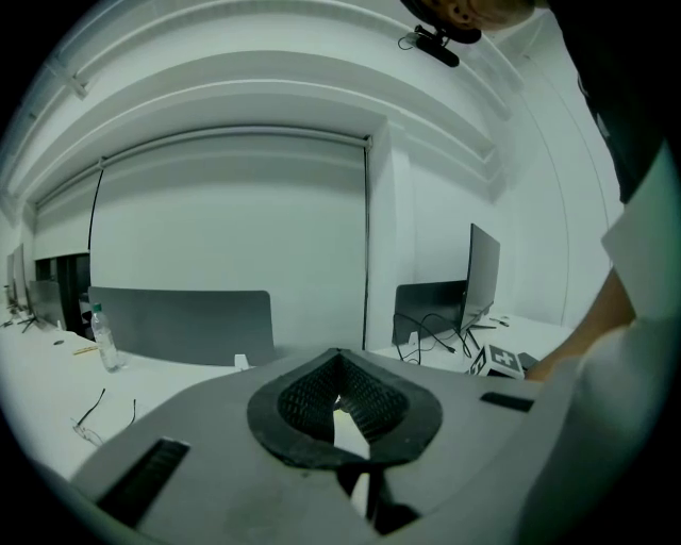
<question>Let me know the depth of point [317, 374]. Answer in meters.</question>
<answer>0.08 m</answer>
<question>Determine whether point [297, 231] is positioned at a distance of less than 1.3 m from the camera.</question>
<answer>yes</answer>
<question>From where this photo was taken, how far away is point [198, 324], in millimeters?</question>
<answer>364 mm</answer>
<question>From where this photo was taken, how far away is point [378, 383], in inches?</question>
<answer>3 in</answer>
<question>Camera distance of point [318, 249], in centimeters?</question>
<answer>73 cm</answer>
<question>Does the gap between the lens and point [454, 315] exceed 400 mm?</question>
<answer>yes</answer>
